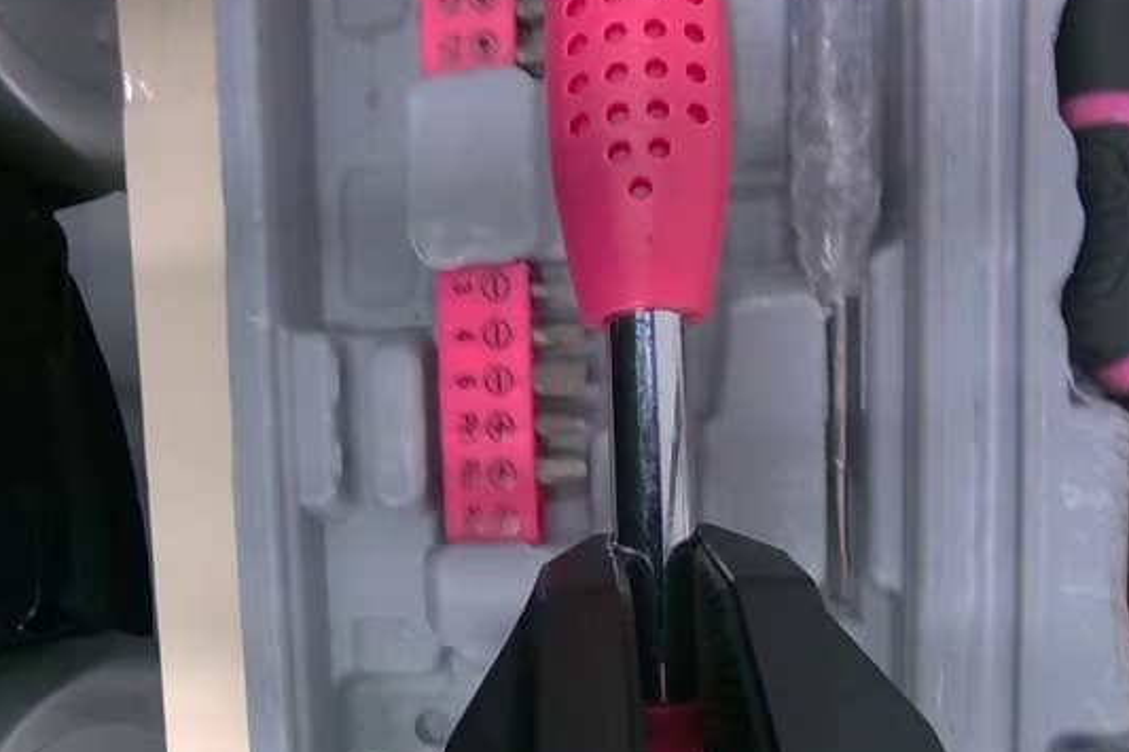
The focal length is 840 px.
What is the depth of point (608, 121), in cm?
9.5
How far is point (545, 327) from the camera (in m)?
0.141
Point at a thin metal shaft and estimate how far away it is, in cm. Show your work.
Position in the image: (649, 433)
Edge pixels: (645, 312), (661, 697)
Span in pixels = sqrt((661 - 645)^2 + (697 - 312)^2) = 385 px
Physical span: about 4.3 cm
Distance = focal length * physical span / span in pixels = 840 * 4.3 / 385 = 9.4 cm
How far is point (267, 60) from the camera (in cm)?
14.0
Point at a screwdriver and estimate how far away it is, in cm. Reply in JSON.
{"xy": [837, 43], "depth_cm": 13.2}
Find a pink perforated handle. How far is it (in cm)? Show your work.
Position in the image: (636, 62)
Edge pixels: (551, 148), (729, 148)
Span in pixels = 729 - 551 = 178 px
Physical span: about 2.1 cm
Distance = focal length * physical span / span in pixels = 840 * 2.1 / 178 = 9.9 cm
